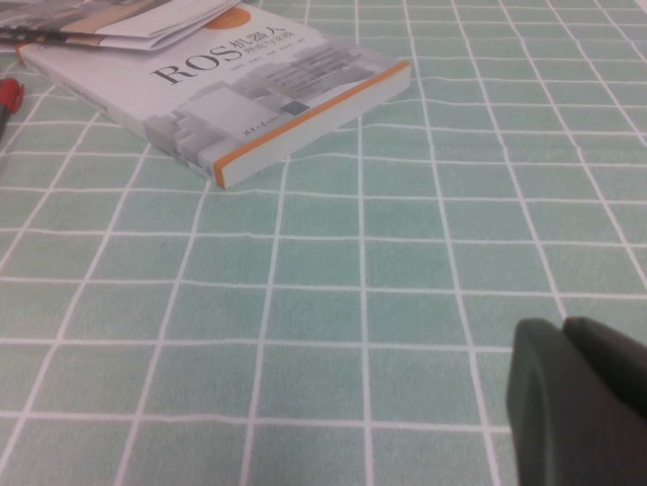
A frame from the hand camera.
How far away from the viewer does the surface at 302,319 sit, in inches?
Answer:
about 11.3 in
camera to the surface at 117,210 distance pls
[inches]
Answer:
about 13.8 in
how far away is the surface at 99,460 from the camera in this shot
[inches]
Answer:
about 9.0 in
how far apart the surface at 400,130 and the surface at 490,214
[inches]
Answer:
about 3.9 in
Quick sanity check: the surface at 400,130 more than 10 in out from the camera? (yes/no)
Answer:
yes
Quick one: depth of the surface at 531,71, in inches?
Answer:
about 19.0 in
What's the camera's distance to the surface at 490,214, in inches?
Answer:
about 13.7 in
